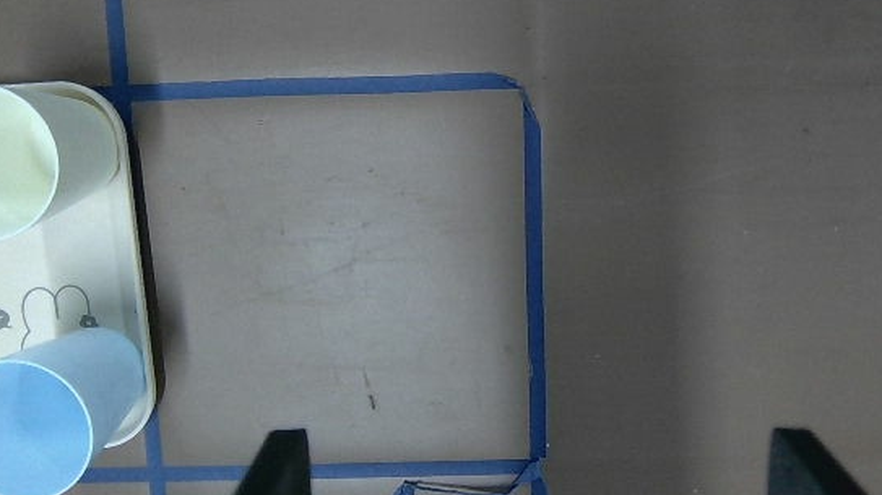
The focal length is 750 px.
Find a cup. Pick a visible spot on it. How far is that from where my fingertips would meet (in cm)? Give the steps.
Where the fingertips would meet: pixel (546, 443), depth ~ 16.0 cm
Cup: pixel (46, 406), depth ~ 44.0 cm
Ahead = object depth - fingertip depth = 44.0 - 16.0 = 28.0 cm
Right of the fingertips ~ -27.1 cm
Down from the fingertips ~ 7.9 cm
Distance = sqrt(ahead**2 + right**2 + down**2) = sqrt(28.0**2 + (-27.1)**2 + 7.9**2) = 39.8 cm
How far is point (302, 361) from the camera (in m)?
0.460
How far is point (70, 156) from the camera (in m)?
0.381
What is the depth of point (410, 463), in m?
0.467
